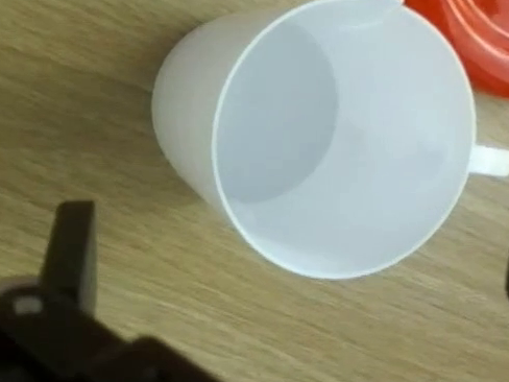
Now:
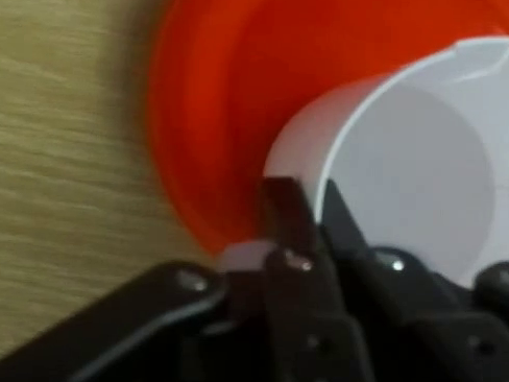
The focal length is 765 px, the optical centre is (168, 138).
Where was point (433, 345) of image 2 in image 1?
on the gripper
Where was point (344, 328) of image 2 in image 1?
on the gripper
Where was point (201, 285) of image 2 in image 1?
on the gripper
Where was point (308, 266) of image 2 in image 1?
on the gripper
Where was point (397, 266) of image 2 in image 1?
on the gripper
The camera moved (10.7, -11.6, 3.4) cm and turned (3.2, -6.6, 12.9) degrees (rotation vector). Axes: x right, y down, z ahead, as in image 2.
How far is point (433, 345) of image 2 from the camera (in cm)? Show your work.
In image 1: it moves with the camera, so can't triangulate
Estimated depth ~ 9.8 cm
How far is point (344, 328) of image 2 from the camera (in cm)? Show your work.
In image 1: it moves with the camera, so can't triangulate
Estimated depth ~ 10.1 cm
